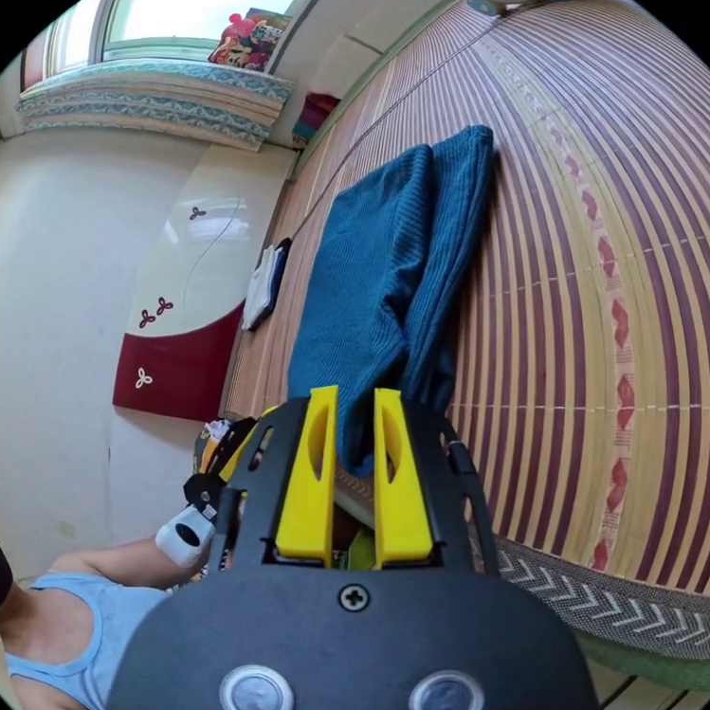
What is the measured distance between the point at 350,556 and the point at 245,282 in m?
1.37

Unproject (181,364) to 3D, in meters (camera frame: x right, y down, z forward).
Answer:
(-0.878, 0.023, 1.179)

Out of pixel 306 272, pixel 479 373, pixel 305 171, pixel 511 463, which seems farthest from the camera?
pixel 305 171

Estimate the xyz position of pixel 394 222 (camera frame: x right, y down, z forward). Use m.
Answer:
(0.044, -0.148, 0.278)

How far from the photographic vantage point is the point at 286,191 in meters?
1.57

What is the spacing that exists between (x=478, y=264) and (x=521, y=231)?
4.5 centimetres

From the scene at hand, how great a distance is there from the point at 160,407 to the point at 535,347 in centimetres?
147.8

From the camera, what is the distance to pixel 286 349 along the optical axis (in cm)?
63.2

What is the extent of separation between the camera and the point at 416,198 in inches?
9.52

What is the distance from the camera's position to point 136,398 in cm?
106.6

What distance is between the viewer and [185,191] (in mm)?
1337

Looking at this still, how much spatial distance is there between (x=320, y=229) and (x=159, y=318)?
3.575ft

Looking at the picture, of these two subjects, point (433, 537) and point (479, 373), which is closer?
point (433, 537)

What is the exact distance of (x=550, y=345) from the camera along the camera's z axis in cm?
13.4

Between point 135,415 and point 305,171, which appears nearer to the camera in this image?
point 135,415

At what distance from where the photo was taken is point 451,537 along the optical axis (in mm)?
55

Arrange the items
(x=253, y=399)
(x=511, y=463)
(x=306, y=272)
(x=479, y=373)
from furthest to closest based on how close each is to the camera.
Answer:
(x=253, y=399) → (x=306, y=272) → (x=479, y=373) → (x=511, y=463)

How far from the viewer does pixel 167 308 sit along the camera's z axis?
1196 mm

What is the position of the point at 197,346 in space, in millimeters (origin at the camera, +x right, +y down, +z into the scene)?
(-804, -65, 1227)

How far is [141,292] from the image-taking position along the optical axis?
1.16m

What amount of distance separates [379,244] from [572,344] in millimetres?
233

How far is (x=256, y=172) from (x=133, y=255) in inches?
37.55

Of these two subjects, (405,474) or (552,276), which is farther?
(552,276)
